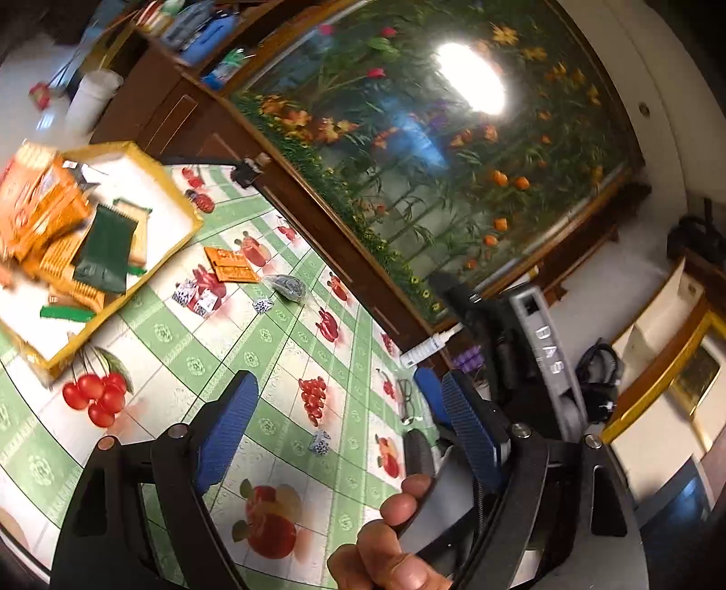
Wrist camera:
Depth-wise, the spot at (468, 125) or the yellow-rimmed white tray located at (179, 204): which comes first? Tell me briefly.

The yellow-rimmed white tray located at (179, 204).

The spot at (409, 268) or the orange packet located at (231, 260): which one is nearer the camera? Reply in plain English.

The orange packet located at (231, 260), by the look of it.

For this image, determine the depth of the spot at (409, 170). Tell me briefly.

Approximately 127.7 cm.

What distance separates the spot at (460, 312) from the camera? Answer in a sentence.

I'd estimate 13.9 cm.

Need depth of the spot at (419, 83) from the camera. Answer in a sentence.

It's roughly 104.6 cm from the lens.

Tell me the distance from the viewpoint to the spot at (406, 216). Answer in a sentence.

The depth is 140.2 cm.

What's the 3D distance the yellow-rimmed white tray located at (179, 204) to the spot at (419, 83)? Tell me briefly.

Roughly 131.5 cm in a straight line.

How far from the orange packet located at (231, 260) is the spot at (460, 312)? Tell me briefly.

approx 35.0 cm

